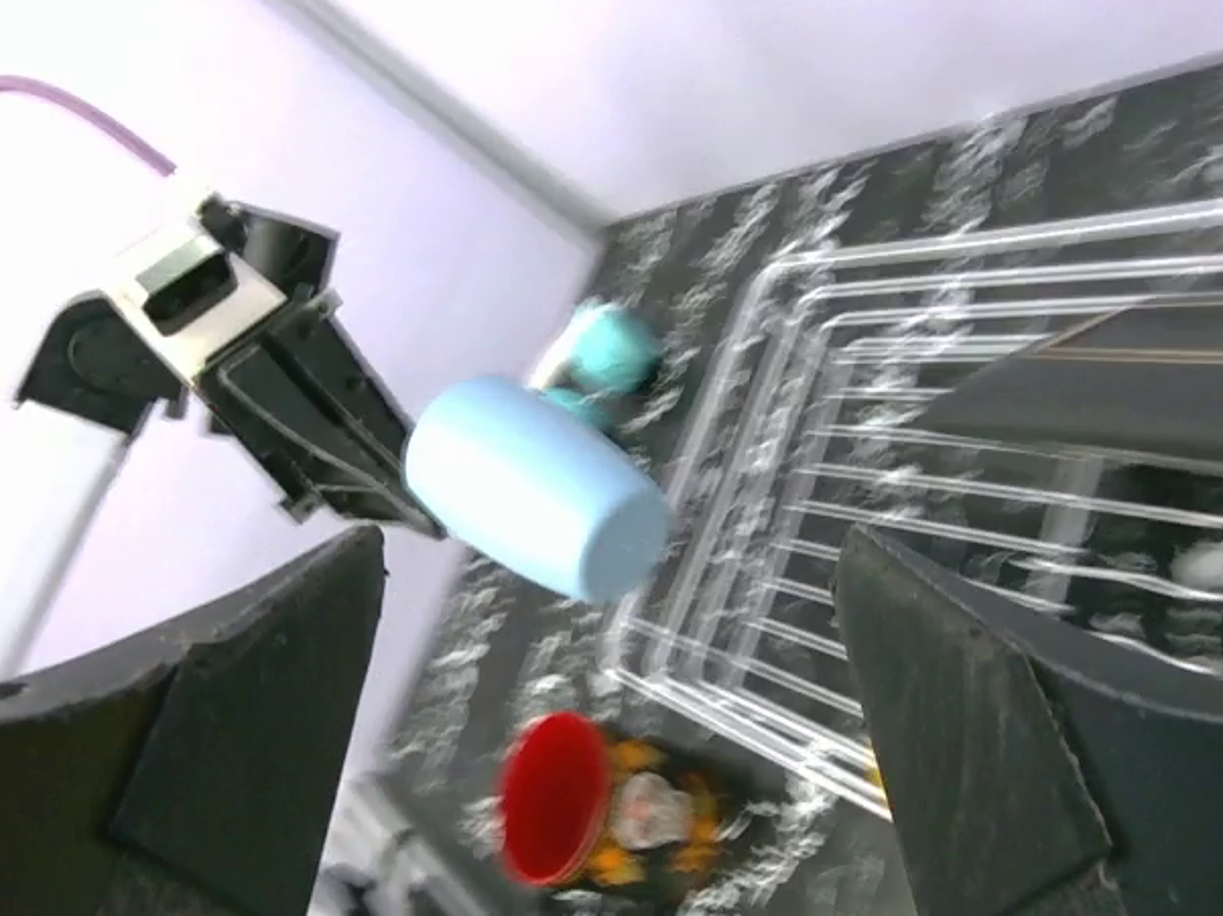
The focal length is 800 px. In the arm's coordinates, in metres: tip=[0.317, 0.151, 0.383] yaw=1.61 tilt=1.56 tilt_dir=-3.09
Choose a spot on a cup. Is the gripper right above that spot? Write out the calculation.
Cup: at (533, 486)
Spot straight below the gripper: (1172, 852)
Error right in the image ≈ -0.110 m
Error up in the image ≈ 0.105 m
Image right, in the arm's axes = (cos(yaw), sin(yaw)) = (cos(1.61), sin(1.61)) = (-0.039, 0.999)
Image up, in the arm's axes = (-sin(yaw), cos(yaw)) = (-0.999, -0.039)
Move = error right * image right + error up * image up = -0.110 * (-0.039, 0.999) + 0.105 * (-0.999, -0.039) = (-0.101, -0.114) m
Target = tip + move = (0.317, 0.151) + (-0.101, -0.114) = (0.216, 0.037) m
Length of the move = sqrt((-0.101)^2 + (-0.114)^2) = 0.152 m
Lined up (within 0.02 m)? 0.152 >= 0.02, so no
